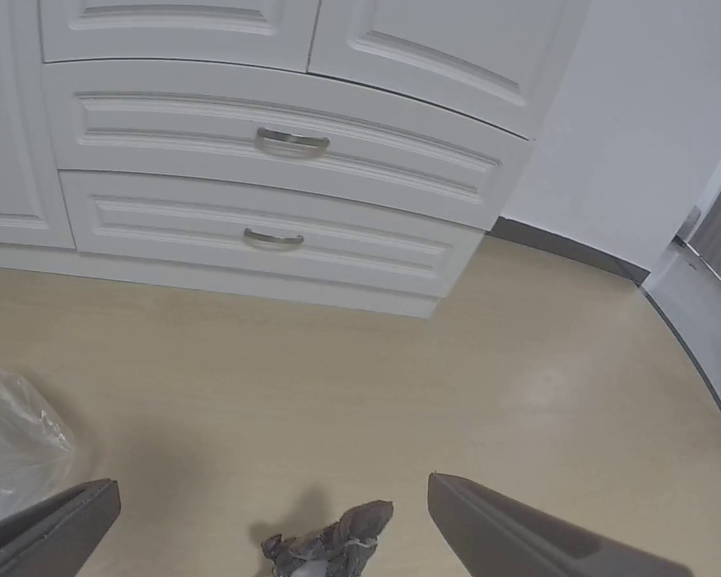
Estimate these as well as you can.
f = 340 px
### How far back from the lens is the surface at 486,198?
61.9 cm.

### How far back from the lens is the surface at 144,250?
55.9 cm.

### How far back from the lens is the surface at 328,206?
57.9 cm.

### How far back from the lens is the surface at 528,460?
62.1 cm.

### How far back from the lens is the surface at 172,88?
39.3 cm.

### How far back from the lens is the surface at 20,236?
45.7 cm.

